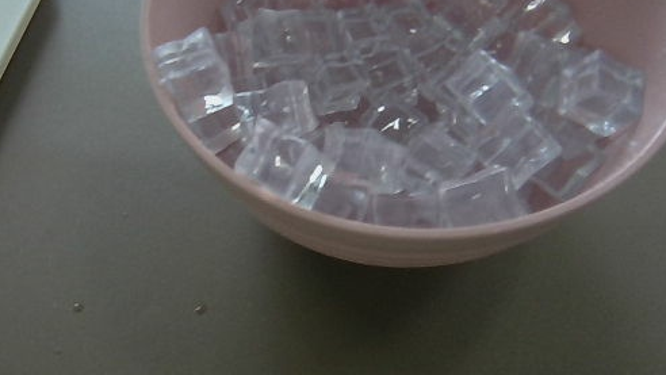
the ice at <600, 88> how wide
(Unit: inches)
About 1.3 in, judging by the image.
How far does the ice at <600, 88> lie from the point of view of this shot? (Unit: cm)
Roughly 22.5 cm.
